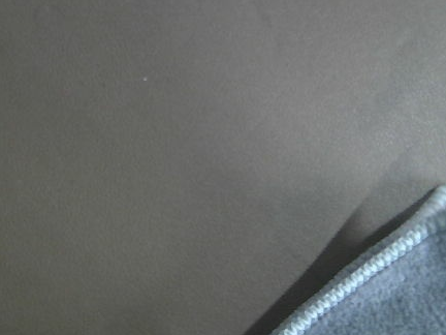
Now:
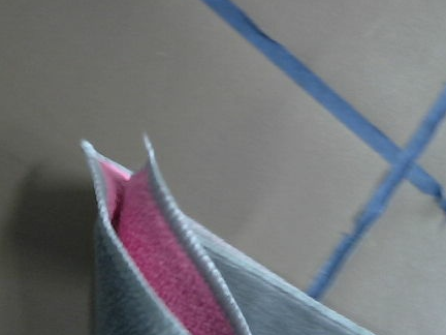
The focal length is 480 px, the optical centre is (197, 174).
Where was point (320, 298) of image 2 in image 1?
out of view
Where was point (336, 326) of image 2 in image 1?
out of view
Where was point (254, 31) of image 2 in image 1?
out of view
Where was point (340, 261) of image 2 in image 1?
out of view
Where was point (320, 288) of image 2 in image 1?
out of view
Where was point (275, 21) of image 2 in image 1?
out of view
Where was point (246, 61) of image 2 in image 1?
out of view
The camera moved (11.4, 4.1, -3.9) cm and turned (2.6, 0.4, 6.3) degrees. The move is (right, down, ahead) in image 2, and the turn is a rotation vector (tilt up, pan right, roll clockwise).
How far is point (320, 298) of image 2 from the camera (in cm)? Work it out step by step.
In image 1: out of view, so can't triangulate
Estimated depth ≈ 22.7 cm
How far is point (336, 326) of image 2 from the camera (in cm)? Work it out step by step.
In image 1: out of view, so can't triangulate
Estimated depth ≈ 22.6 cm
